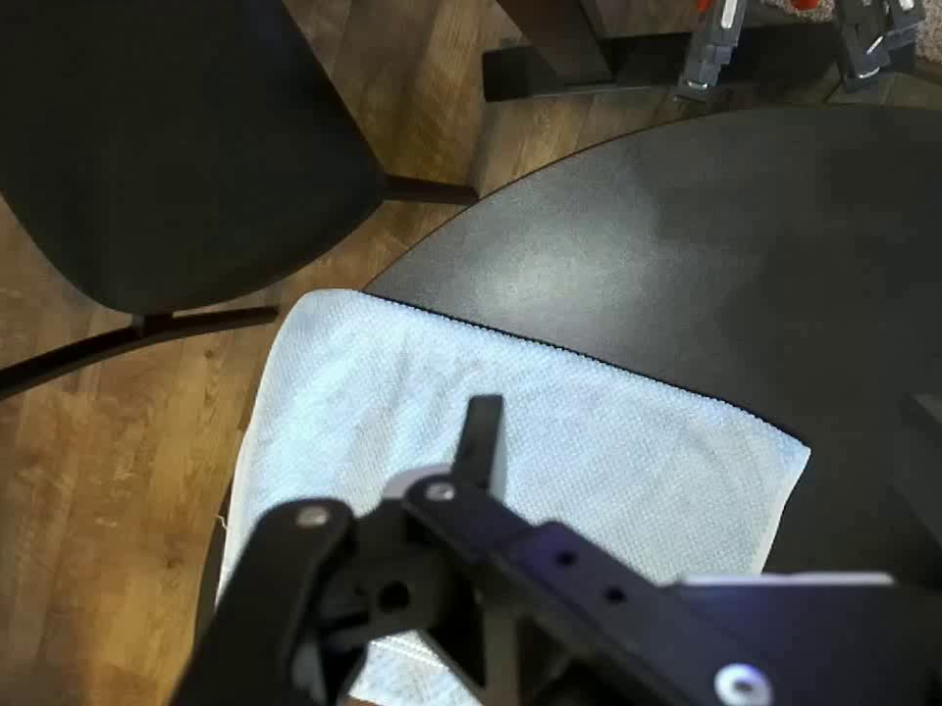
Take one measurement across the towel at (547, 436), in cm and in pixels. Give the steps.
Actual size ~ 43.0 cm
Edge pixels: (246, 433), (794, 440)
Size in pixels = sqrt((794 - 246)**2 + (440 - 433)**2) = 548 px
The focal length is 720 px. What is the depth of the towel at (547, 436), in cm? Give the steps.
Distance = focal length * actual size / size in pixels = 720 * 43.0 / 548 = 56.5 cm
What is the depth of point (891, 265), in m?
0.504
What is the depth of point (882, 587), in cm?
9.8
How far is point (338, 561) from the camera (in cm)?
10.1
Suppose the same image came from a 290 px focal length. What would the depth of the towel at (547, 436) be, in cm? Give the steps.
Distance = focal length * actual size / size in pixels = 290 * 43.0 / 548 = 22.8 cm
